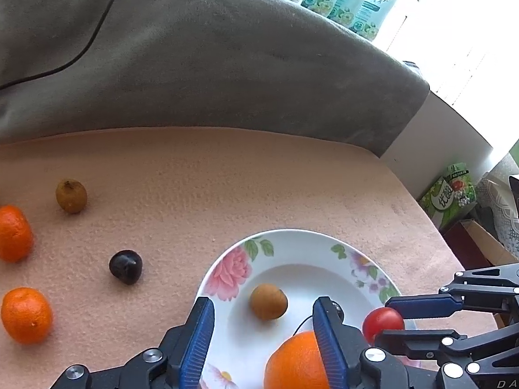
To reach the cherry tomato at (x=385, y=318), the peach cloth at (x=172, y=194) would have to move horizontally in the image, toward the right.
Since the small brown round fruit at (x=267, y=300) won't move, the peach cloth at (x=172, y=194) must go to the right in the image to meet it.
Vertical direction of the peach cloth at (x=172, y=194) from the small brown round fruit at (x=267, y=300) in the frame: up
Judged by distance to the camera, the cherry tomato at (x=385, y=318) versus the peach cloth at (x=172, y=194) is closer.
Vertical direction of the peach cloth at (x=172, y=194) from the cherry tomato at (x=385, y=318) in the frame: up
